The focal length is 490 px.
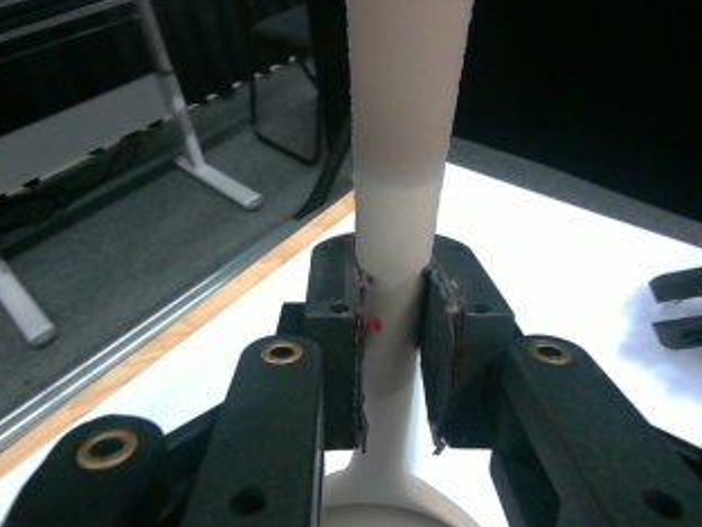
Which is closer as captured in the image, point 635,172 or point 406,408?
point 406,408

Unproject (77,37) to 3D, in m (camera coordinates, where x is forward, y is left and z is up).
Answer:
(1.719, 0.981, 0.811)

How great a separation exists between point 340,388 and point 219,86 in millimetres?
2514

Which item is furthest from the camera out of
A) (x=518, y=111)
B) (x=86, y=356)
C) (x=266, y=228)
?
(x=266, y=228)

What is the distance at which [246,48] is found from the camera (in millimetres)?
2372

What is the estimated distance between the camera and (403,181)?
0.079 metres

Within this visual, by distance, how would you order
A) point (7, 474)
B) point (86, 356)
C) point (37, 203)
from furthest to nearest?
1. point (37, 203)
2. point (86, 356)
3. point (7, 474)

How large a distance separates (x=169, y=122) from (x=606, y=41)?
1.890 meters

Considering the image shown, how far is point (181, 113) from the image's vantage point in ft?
5.475

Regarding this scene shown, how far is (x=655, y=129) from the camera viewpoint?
824 millimetres

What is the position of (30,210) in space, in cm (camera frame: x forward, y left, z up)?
(179.1, 119.8, 19.7)

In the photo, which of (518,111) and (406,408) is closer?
(406,408)

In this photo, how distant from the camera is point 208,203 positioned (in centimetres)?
171.1

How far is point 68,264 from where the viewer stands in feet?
5.054

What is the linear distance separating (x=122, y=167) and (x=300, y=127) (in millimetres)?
746

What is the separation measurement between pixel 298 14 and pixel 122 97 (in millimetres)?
706

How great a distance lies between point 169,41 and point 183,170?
63.1 centimetres

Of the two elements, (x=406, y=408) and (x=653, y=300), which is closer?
(x=406, y=408)

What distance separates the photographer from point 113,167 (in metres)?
1.968

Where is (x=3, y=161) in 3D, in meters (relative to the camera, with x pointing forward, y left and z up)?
(1.378, 1.002, 0.295)

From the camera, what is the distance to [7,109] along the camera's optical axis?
1641mm

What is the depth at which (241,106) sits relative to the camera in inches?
89.69

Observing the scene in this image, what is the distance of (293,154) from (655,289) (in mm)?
1617
